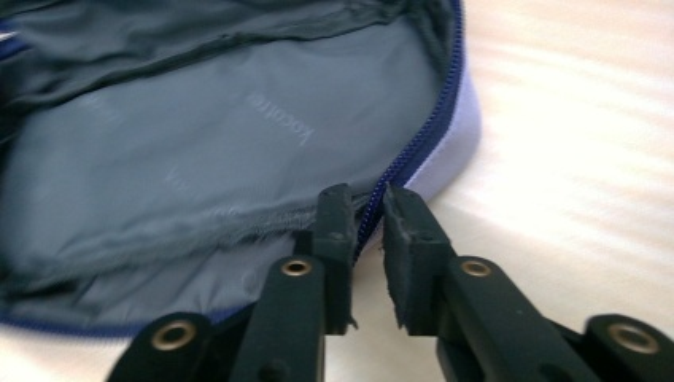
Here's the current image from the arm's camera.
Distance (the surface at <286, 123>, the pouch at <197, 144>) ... 4 cm
